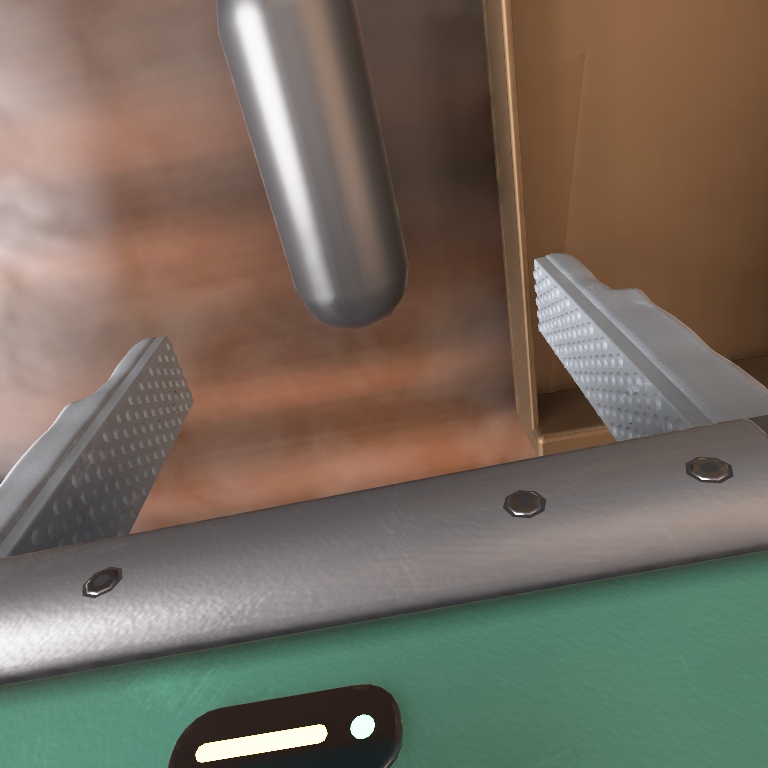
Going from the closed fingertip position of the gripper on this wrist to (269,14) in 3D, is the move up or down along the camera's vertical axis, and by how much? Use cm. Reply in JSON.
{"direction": "up", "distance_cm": 6.7}

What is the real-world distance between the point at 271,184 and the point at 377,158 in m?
0.029

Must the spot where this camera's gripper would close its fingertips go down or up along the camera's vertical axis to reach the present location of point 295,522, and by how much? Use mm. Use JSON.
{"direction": "down", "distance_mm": 33}

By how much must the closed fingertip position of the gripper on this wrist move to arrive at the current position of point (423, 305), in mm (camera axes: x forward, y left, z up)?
(48, -24, 15)

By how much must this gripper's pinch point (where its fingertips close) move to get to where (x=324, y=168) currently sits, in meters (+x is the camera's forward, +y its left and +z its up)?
(-0.034, 0.006, 0.038)

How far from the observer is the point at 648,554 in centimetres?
5.9

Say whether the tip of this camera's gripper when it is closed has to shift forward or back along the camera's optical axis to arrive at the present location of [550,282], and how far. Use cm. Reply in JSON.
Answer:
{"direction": "back", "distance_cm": 2.3}

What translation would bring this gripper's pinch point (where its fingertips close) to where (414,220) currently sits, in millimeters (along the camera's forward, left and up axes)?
(33, -20, 43)

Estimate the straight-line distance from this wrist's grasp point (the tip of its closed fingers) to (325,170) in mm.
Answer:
51

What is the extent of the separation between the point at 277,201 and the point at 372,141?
0.029 meters

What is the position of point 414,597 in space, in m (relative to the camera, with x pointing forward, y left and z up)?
(0.060, -0.003, -0.021)

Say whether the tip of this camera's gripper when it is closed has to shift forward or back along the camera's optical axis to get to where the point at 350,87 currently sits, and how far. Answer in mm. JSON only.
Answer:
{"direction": "back", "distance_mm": 38}

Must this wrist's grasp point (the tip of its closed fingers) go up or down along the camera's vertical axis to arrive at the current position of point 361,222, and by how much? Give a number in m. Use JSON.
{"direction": "up", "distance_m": 0.027}

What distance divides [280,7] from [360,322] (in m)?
0.080

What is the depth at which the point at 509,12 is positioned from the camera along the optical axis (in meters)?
0.161

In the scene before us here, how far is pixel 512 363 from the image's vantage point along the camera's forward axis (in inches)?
9.48

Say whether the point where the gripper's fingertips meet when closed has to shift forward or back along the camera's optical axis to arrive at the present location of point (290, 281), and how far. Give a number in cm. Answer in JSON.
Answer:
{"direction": "forward", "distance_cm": 4.1}

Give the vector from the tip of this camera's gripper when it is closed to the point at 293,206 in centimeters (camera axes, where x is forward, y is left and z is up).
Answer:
(-2.8, 1.5, 3.1)

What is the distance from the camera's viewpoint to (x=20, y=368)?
0.781 feet

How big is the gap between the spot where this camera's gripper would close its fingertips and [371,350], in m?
0.056
